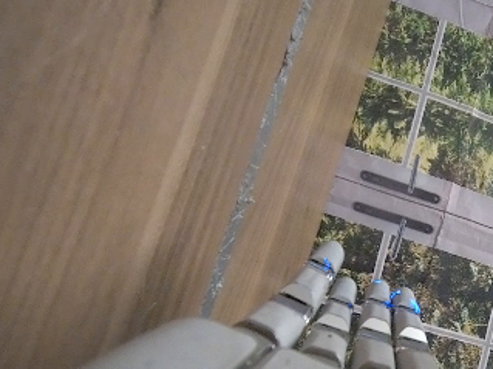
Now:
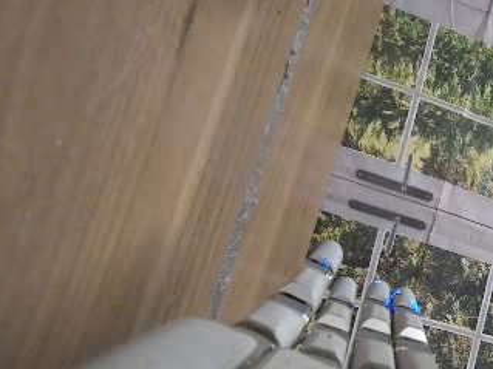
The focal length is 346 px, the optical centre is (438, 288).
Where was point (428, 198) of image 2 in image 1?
[436, 200]
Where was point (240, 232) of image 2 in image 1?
[233, 233]
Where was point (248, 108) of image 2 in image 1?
[241, 96]
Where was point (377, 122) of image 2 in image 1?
[383, 122]
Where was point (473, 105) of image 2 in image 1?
[482, 104]
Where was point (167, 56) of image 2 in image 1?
[138, 22]
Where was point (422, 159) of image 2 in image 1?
[429, 160]
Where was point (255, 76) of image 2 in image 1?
[249, 60]
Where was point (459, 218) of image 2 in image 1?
[468, 221]
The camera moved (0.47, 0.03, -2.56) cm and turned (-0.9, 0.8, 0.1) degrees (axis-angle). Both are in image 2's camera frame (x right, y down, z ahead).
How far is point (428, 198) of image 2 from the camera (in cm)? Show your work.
In image 1: (436, 200)
Lens distortion: small, but non-square pixels can throw off triangulation
Depth by eye ≈ 57.1 cm
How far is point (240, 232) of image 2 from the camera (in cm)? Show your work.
In image 1: (233, 233)
Lens distortion: small
Without the rotation = (233, 233) rotated by (0.9, -0.8, -0.1) degrees = (226, 227)
Parallax in x = 226 − 240 = -14 px
Pixels from centre = 226 − 438 = -212 px
Depth = (focal length × move right − pixels from centre × move ahead) ÷ parallax = (346 × 0.47 − (-212) × (-2.56)) ÷ (-14) = (162.62 − 542.72) ÷ (-14) = -380.1 ÷ (-14) = 27.2 cm
